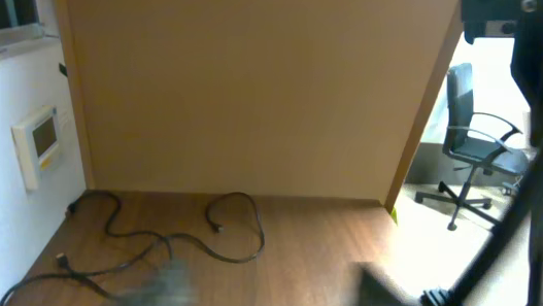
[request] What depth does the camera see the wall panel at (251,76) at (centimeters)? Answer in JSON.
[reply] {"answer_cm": 78.8}
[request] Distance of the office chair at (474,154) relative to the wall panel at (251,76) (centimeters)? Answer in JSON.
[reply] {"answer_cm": 218.3}
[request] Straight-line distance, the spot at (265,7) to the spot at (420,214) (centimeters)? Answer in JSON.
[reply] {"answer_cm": 232.7}
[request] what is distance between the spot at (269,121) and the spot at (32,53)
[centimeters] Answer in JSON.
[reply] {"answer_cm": 49.7}
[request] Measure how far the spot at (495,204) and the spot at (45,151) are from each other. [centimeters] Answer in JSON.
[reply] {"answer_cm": 315.9}
